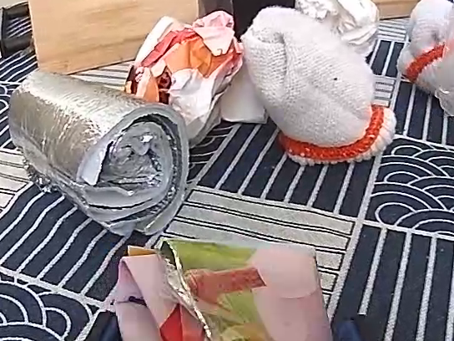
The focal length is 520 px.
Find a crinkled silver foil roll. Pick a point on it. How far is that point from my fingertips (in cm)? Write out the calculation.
Where the fingertips would meet: pixel (227, 333), depth ≈ 13.1 cm
Crinkled silver foil roll: pixel (93, 142), depth ≈ 16.5 cm
Ahead = object depth - fingertip depth = 16.5 - 13.1 = 3.4 cm
Right of the fingertips ≈ -4.4 cm
Down from the fingertips ≈ -5.3 cm
Distance = sqrt(ahead^2 + right^2 + down^2) = sqrt(3.4^2 + (-4.4)^2 + (-5.3)^2) = 7.7 cm
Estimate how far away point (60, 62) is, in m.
0.318
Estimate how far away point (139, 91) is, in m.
0.222
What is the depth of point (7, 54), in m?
0.359
